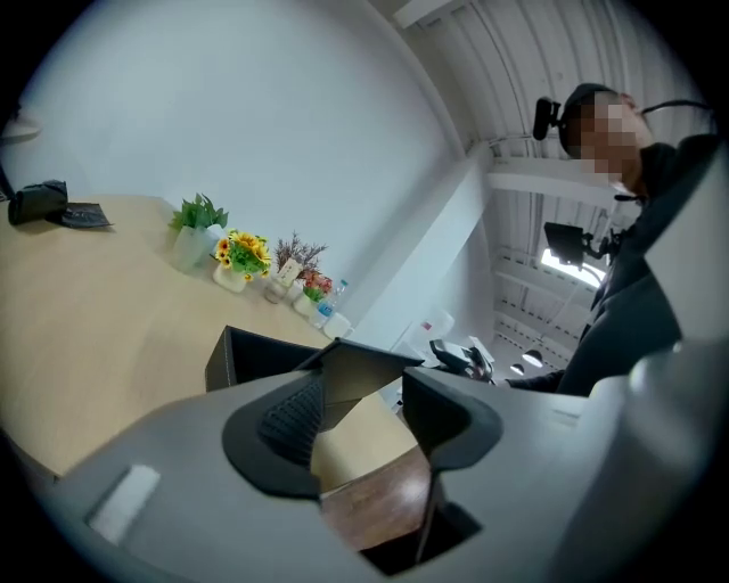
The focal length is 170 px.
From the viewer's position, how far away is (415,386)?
79 millimetres

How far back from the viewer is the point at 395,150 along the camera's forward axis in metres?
1.015

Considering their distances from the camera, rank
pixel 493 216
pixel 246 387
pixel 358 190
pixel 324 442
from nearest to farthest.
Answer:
pixel 246 387
pixel 324 442
pixel 358 190
pixel 493 216

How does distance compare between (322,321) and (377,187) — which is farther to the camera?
(377,187)

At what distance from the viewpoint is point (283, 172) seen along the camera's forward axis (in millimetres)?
757

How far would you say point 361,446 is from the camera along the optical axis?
268 millimetres

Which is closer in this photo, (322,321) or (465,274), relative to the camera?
(322,321)

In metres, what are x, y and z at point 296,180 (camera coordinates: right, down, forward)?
(-0.377, -0.607, 0.812)

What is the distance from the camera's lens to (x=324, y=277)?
2.380 feet

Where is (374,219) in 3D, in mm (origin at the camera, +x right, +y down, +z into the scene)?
(62, -514, 1176)

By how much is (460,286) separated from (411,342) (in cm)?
120.4

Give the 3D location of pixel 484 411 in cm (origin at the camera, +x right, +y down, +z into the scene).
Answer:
(3.9, 4.0, 4.3)

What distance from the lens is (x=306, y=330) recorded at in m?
0.599

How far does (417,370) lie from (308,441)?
2.76 inches

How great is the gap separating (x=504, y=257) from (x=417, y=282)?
2.675 m

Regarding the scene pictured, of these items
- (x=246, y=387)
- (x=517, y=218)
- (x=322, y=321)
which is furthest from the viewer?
(x=517, y=218)

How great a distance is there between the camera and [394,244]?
130.7 cm

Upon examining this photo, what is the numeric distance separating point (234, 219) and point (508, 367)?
6077 mm

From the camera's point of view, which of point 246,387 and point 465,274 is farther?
point 465,274

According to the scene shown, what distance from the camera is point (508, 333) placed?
394.6cm

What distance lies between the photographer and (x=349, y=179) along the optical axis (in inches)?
37.79

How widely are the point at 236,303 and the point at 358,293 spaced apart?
0.941 meters

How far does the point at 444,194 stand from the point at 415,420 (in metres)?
1.586
